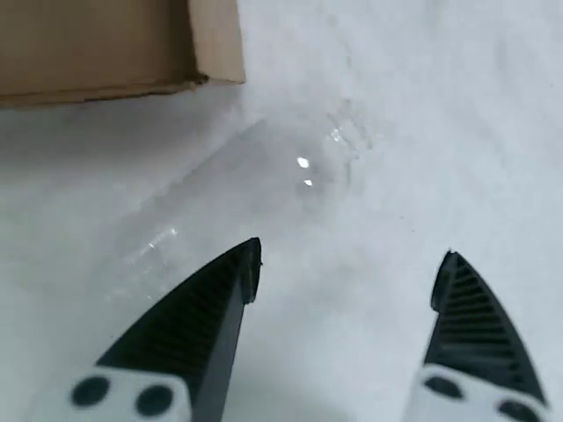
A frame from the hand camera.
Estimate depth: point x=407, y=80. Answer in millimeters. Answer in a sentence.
Looking through the camera, point x=407, y=80 is about 156 millimeters away.

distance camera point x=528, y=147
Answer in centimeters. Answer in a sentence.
Looking through the camera, point x=528, y=147 is about 16.1 centimeters away.

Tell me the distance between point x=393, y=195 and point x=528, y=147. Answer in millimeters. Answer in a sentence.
Going straight from point x=393, y=195 to point x=528, y=147 covers 56 millimeters.

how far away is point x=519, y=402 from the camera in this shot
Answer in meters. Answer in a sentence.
Point x=519, y=402 appears at a camera distance of 0.074 meters.

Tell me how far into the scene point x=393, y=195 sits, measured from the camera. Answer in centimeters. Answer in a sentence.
The distance between the lens and point x=393, y=195 is 16.8 centimeters.

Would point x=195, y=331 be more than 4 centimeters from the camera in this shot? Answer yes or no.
yes

